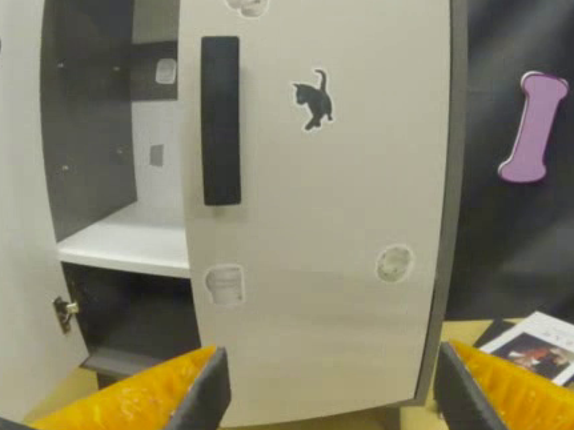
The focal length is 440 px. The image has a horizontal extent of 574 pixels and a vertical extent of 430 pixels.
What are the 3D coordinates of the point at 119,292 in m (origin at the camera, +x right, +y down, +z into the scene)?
(-0.290, 0.154, 0.687)

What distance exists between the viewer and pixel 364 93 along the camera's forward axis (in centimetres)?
37.0

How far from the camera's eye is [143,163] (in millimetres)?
737

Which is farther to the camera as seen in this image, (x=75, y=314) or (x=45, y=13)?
(x=75, y=314)

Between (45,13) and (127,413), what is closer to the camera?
(127,413)

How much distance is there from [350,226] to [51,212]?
38.7 cm

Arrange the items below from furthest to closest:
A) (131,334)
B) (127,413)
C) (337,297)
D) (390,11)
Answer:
1. (131,334)
2. (337,297)
3. (390,11)
4. (127,413)

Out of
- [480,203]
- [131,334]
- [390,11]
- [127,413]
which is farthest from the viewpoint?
[480,203]

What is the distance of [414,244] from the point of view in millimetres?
421

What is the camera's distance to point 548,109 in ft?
2.700

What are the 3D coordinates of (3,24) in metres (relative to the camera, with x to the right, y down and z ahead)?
(-0.329, -0.232, 0.355)

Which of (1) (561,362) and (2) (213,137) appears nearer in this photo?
(2) (213,137)

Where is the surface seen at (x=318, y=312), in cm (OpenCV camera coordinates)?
(3.3, 11.8, 44.3)

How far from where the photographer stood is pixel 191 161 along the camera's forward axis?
382 mm

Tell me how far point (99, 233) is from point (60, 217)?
0.231 ft

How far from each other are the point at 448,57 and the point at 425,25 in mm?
41

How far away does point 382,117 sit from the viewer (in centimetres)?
37.8

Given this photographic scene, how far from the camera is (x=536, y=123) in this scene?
0.839 metres

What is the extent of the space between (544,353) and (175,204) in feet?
2.301

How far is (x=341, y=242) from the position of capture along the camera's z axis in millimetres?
418

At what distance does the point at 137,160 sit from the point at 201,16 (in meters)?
0.448

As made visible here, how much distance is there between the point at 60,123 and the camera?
510mm

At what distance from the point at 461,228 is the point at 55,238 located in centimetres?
84.4
